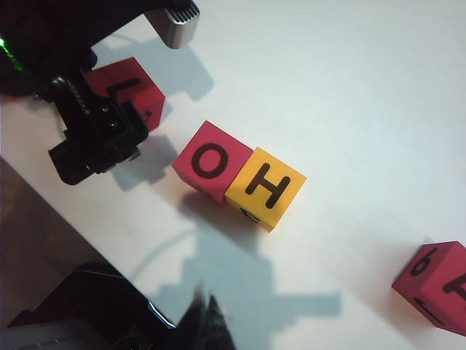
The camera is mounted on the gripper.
[request] gripper to the yellow block at pixel [264, 187]: go left or go right?
A: right
B: left
[reply] A
[request] How far does the TCP still need to travel forward to reach the level of the yellow block at pixel [264, 187]?
A: 7.8 cm
B: 3.7 cm
C: 16.4 cm
[reply] C
